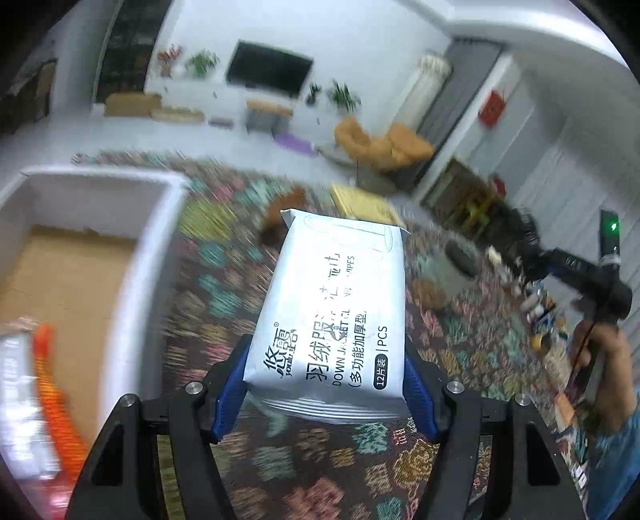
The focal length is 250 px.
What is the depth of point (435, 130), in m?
2.159
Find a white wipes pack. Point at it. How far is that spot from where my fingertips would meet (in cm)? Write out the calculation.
Where the fingertips would meet: at (323, 339), depth: about 13.1 cm
White wipes pack: at (325, 358), depth: about 9.2 cm
Ahead = object depth - fingertip depth = 9.2 - 13.1 = -3.9 cm
Right of the fingertips: about 0.1 cm
Down from the fingertips: about -0.3 cm
Total distance = sqrt(ahead^2 + right^2 + down^2) = sqrt((-3.9)^2 + 0.1^2 + (-0.3)^2) = 3.9 cm
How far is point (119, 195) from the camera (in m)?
0.218
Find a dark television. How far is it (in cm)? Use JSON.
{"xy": [276, 75], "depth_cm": 195.2}
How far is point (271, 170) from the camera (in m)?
1.746
